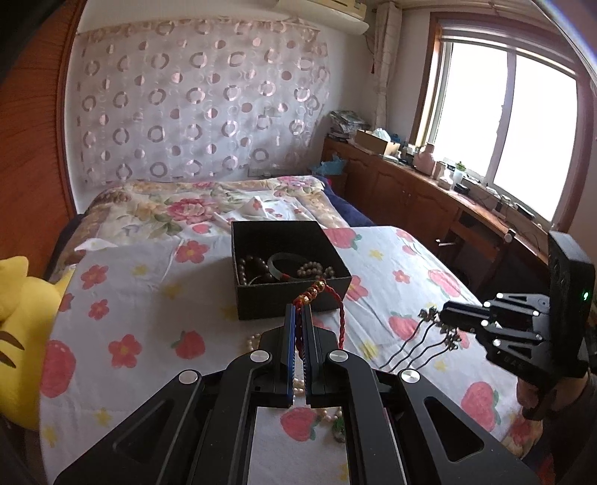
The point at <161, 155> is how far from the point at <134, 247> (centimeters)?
About 172.7 centimeters, straight-line.
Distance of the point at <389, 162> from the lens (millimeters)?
It's roughly 1534 millimeters from the lens.
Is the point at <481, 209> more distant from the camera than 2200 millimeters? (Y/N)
N
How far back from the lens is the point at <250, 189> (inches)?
About 48.9 inches.
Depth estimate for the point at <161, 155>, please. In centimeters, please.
155.3 centimeters from the camera.
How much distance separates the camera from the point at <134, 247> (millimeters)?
It's 311 millimeters away.
